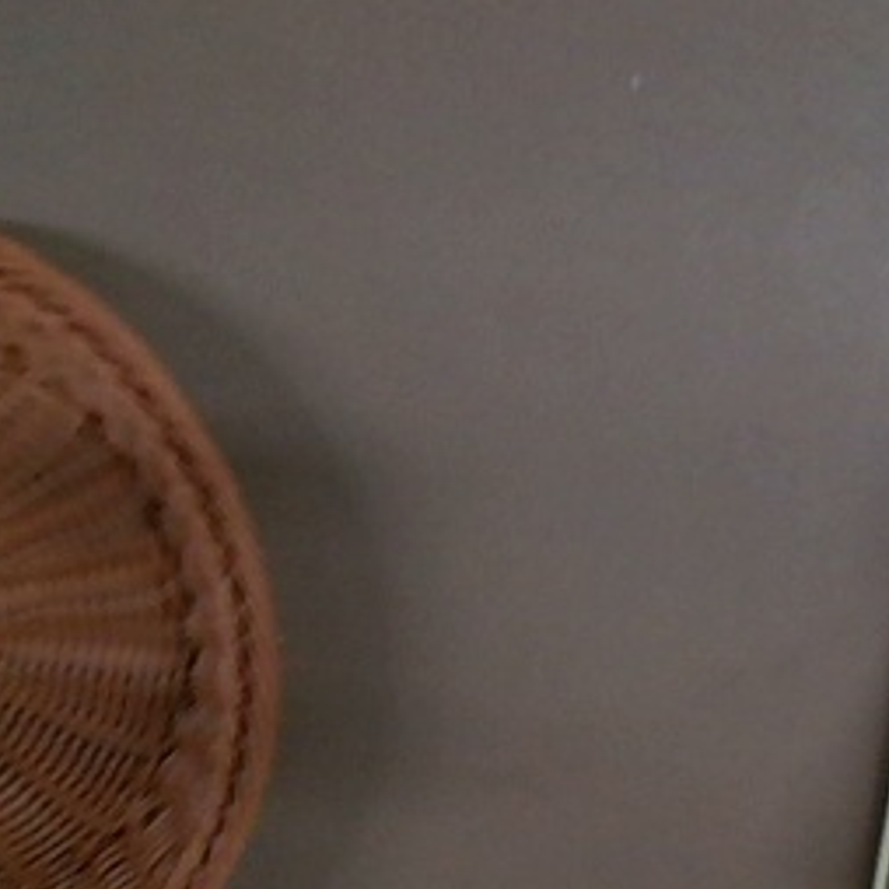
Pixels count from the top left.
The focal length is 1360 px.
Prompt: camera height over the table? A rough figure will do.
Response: 48 cm

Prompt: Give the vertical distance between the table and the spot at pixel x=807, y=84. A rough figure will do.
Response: 0 cm

